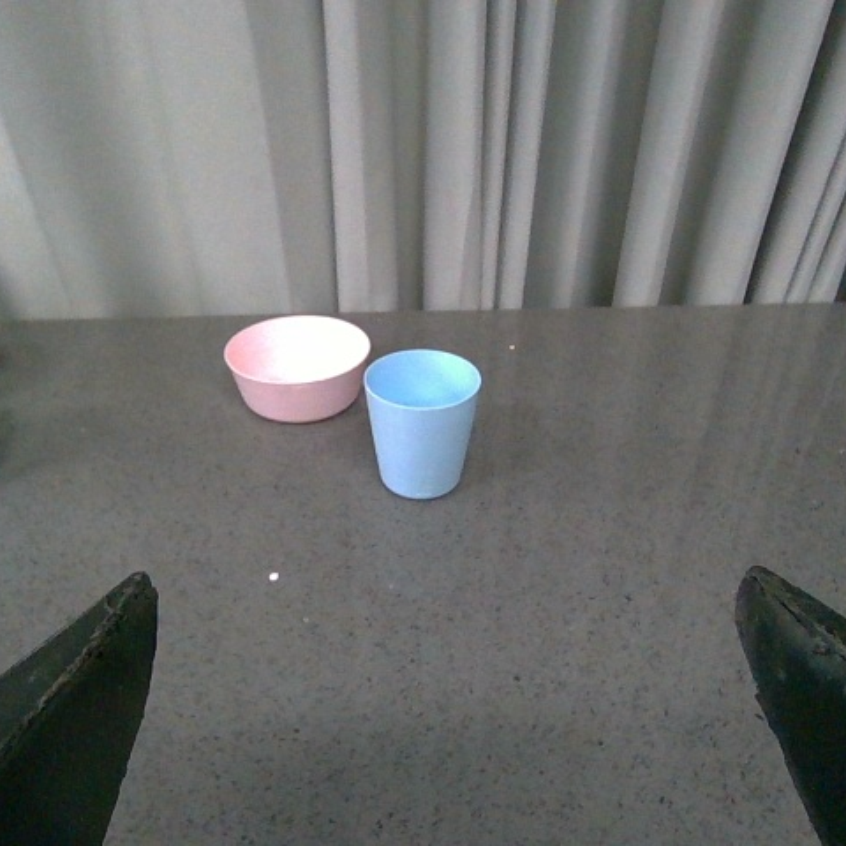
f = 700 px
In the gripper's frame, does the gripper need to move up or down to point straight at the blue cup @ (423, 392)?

Down

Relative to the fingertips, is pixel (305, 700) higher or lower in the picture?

Lower

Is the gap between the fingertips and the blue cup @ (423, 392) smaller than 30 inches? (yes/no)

Yes

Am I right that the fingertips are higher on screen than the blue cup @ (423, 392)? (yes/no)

No

